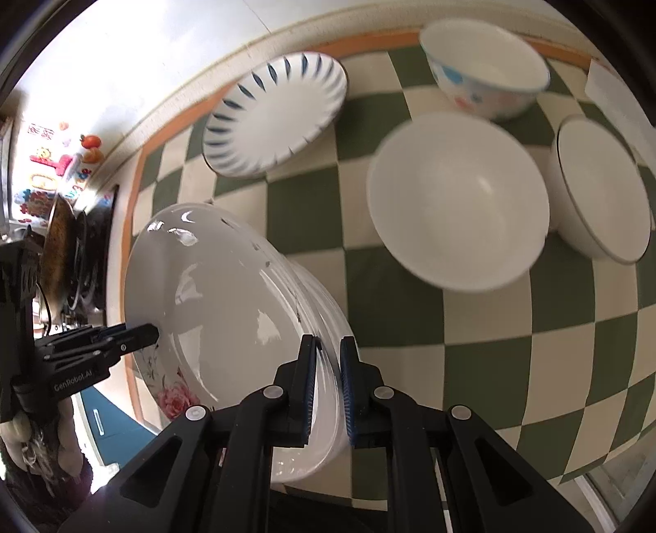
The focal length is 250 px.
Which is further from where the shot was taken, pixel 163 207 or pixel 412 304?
pixel 163 207

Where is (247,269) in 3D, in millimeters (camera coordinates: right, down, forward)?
(-48, -6, 150)

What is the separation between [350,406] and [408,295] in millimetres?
126

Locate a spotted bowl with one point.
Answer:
(484, 66)

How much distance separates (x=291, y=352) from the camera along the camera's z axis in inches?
5.85

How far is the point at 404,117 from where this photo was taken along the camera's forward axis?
19.1 centimetres

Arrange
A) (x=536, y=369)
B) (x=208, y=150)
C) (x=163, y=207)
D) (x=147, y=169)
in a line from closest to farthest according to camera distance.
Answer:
(x=536, y=369), (x=208, y=150), (x=163, y=207), (x=147, y=169)

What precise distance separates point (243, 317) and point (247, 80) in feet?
0.97

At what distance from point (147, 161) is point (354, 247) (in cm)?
43.2

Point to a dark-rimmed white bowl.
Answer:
(599,189)

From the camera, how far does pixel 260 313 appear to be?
0.16 meters

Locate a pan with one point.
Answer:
(62,246)

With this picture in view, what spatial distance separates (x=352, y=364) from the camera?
93 millimetres

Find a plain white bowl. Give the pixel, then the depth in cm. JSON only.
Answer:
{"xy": [455, 201], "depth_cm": 15.4}

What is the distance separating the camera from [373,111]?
20.1 cm

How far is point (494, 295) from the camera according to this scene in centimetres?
15.9

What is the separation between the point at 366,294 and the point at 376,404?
0.13 meters

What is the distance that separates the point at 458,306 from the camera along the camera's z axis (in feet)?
0.56

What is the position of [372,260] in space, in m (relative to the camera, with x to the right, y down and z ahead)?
(0.036, -0.014, 0.194)

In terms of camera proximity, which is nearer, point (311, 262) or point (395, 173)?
point (395, 173)

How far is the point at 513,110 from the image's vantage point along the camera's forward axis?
12.7cm
